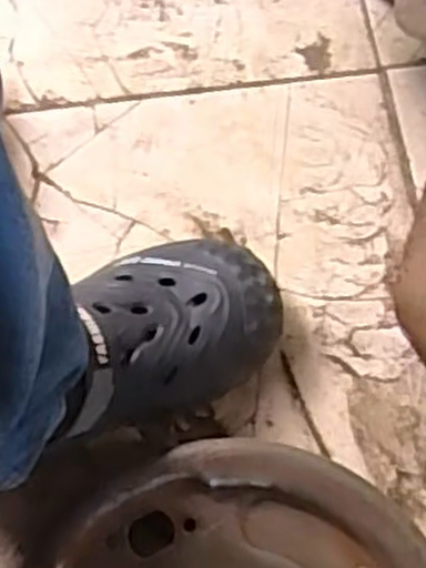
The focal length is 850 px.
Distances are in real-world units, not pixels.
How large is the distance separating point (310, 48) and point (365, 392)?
28.6cm

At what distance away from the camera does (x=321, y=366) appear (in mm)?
616

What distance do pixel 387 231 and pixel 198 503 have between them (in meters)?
0.245

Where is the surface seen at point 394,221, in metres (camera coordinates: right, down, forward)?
(0.140, -0.048, 0.644)

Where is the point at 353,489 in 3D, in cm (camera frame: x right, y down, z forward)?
(9.0, 13.1, 54.8)

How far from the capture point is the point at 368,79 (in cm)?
68.1

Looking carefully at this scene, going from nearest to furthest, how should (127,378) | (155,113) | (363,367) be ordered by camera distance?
(127,378)
(363,367)
(155,113)

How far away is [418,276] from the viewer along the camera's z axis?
2.064 ft

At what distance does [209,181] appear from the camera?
2.167 feet

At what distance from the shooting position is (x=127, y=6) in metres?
0.712

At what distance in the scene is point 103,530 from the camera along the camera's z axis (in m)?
0.558

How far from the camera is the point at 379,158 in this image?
661 mm

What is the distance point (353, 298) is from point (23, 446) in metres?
0.260

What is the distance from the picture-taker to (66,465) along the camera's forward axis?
59.7 cm

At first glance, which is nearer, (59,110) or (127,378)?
(127,378)

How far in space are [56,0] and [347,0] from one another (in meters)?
0.248

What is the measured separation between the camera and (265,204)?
654 mm

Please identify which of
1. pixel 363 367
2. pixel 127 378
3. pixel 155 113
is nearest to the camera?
pixel 127 378

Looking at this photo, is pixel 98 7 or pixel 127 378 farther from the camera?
pixel 98 7

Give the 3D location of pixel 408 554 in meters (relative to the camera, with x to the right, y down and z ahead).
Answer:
(0.123, 0.169, 0.538)

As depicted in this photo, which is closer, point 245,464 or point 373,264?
point 245,464

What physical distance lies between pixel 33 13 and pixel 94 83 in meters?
0.086

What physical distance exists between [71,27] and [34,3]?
0.042 meters
